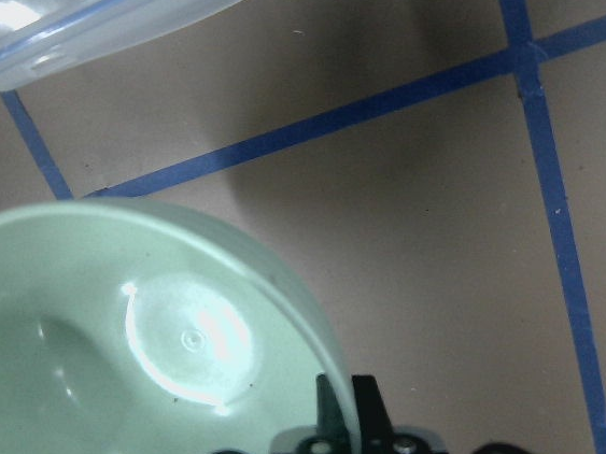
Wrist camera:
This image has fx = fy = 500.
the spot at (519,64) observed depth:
217 mm.
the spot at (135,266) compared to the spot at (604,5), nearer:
The spot at (135,266).
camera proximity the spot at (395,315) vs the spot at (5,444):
The spot at (5,444).
